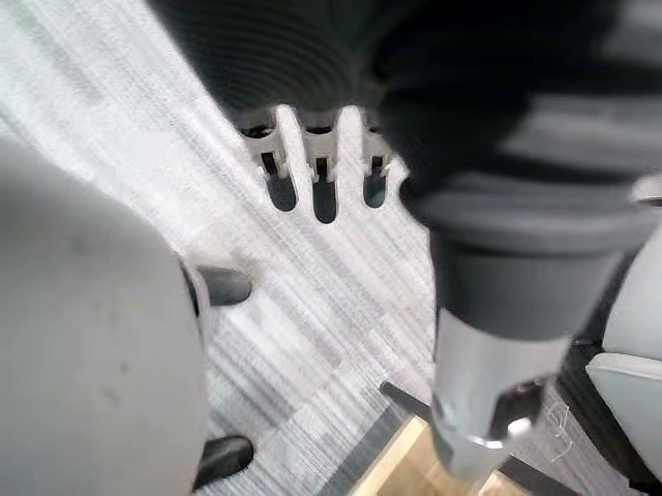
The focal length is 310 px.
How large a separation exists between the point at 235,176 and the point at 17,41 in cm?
37.7

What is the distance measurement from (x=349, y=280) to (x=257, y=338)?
0.20m

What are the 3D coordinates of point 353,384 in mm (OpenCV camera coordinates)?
(27, 254, 613)

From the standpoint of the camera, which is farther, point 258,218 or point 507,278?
point 258,218

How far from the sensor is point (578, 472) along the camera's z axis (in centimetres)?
80.9

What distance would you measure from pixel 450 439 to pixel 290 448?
561 mm

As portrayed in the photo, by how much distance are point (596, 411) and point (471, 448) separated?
984mm

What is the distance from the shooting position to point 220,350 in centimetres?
53.7

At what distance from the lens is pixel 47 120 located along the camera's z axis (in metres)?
0.48

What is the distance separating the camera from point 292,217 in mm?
597

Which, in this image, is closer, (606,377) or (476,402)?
(476,402)

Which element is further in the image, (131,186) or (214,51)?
(131,186)

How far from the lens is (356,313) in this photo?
2.051 feet

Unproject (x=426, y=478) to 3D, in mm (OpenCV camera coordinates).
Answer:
(136, 349, 487)

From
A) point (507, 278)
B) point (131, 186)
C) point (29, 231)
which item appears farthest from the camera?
point (131, 186)

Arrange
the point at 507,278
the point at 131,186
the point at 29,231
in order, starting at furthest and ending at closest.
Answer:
1. the point at 131,186
2. the point at 29,231
3. the point at 507,278

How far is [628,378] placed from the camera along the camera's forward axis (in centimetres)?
54.9

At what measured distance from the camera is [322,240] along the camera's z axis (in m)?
0.61

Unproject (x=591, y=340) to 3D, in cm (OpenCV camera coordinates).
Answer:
(55.5, 18.7, 68.8)

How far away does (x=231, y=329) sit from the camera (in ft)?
1.79

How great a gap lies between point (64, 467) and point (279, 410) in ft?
1.64

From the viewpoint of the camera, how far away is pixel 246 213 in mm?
568

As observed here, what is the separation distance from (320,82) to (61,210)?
0.598ft
